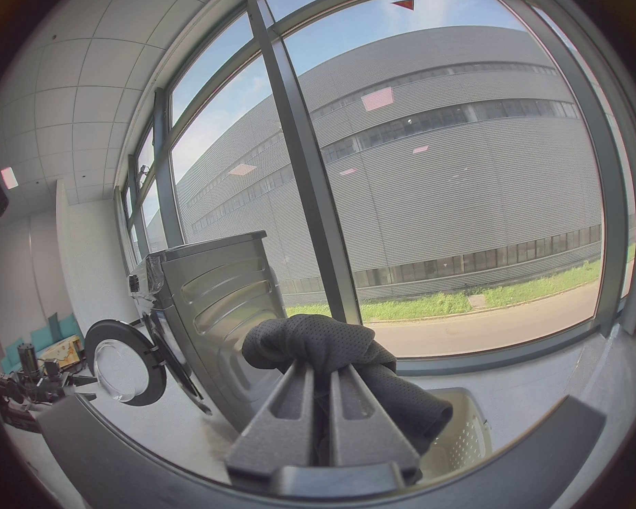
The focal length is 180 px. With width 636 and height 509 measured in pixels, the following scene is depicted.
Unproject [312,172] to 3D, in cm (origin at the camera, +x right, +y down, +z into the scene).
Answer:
(-2.3, -31.5, 65.0)

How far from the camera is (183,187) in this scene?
4.379 ft

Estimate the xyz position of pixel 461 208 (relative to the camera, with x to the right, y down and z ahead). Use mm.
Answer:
(536, -174, 543)

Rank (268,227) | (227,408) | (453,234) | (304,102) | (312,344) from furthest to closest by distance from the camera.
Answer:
(268,227), (304,102), (453,234), (227,408), (312,344)

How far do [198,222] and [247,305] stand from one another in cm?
117.9

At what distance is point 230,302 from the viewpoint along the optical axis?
0.47m

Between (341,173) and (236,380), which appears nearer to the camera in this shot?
(236,380)

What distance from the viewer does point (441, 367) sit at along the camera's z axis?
648mm

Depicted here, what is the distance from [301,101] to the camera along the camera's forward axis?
2.160 feet

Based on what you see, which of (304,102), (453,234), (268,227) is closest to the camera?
(453,234)

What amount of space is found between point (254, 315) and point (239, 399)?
0.26 meters

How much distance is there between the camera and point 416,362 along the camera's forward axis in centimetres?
73.4

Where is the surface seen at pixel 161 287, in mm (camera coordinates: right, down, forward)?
(-348, 73, 311)

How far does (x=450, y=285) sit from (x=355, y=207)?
0.51m

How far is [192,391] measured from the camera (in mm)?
511

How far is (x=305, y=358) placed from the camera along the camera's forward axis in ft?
0.25

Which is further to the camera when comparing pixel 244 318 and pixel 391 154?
pixel 391 154

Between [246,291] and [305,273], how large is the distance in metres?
0.42

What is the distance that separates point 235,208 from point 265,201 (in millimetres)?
274

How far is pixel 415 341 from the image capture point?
2.444 ft

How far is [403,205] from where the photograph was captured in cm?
62.7

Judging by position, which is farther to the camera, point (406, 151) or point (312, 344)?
point (406, 151)

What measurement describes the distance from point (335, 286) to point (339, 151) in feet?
1.82
